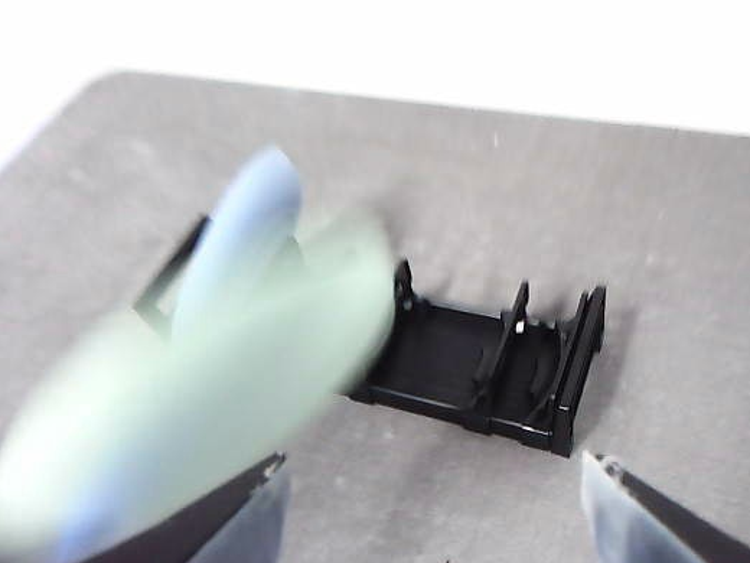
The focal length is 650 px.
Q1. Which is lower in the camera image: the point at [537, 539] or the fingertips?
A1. the point at [537, 539]

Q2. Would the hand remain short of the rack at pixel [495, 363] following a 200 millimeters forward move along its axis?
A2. yep

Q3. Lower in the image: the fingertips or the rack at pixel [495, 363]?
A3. the fingertips

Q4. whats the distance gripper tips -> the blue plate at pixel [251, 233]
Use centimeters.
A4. approximately 42.5 centimeters

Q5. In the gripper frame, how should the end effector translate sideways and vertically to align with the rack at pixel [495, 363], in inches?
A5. right: 1.5 inches, down: 5.1 inches

